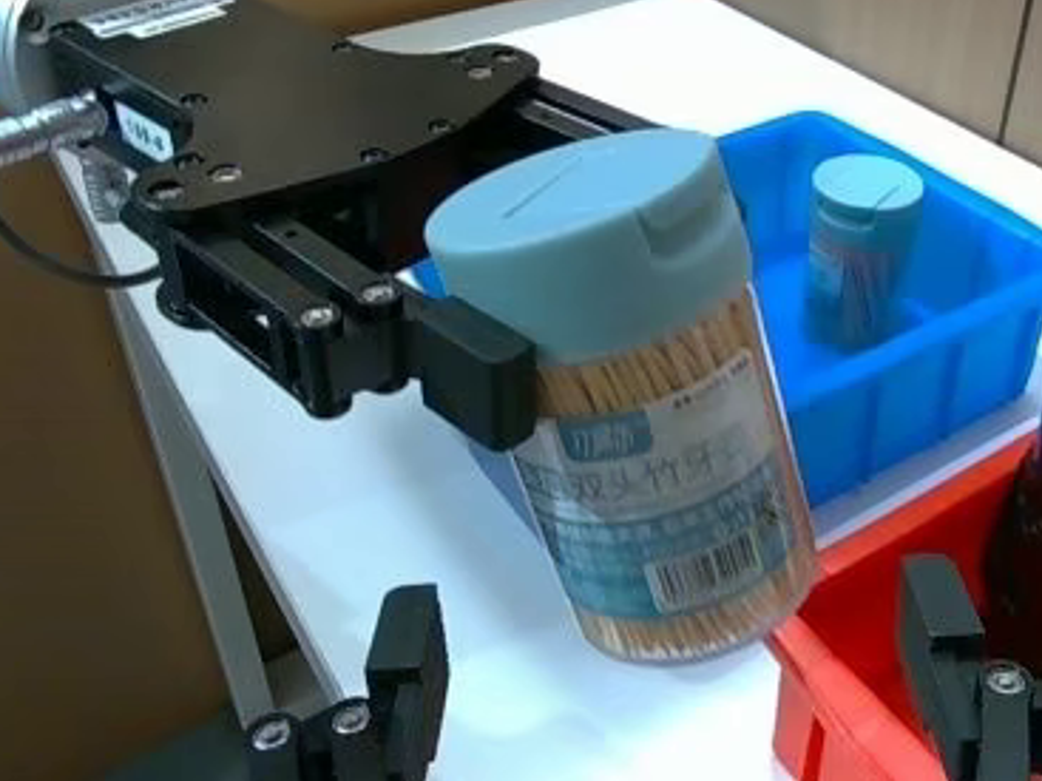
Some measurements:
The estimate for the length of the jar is 8.7 cm.
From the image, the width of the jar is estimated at 4.2 cm.
